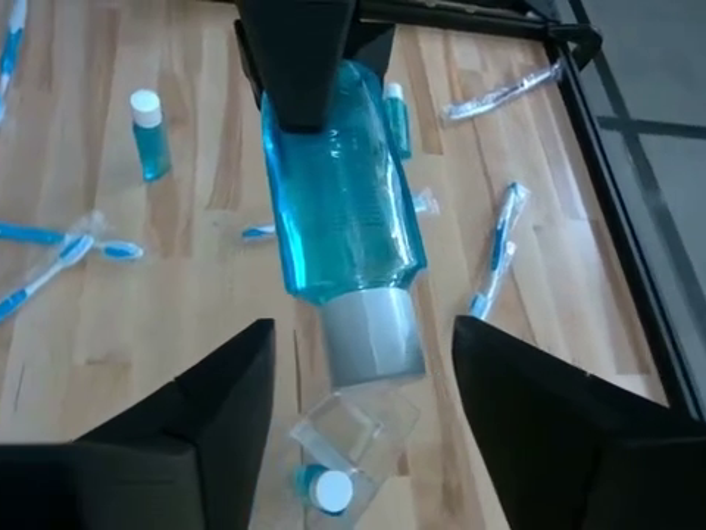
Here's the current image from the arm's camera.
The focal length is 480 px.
<question>Using depth, how far is the surface at x=697, y=393 from the surface at x=455, y=286? In millimetres, please.</question>
<answer>251 mm.</answer>
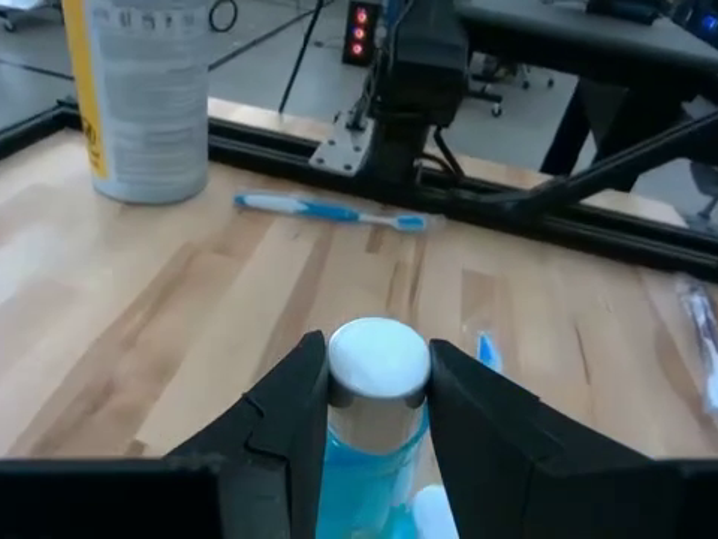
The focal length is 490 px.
<question>Using depth, how far is the surface at x=430, y=366 from the surface at x=495, y=451? In millimetres, please.</question>
<answer>32 mm.</answer>
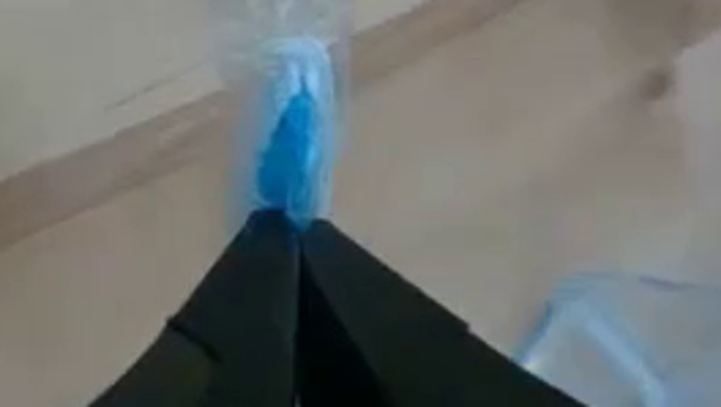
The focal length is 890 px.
<question>Using depth, how far is the surface at x=285, y=351 from the surface at x=624, y=367? In millimetres, please.</question>
<answer>213 mm.</answer>
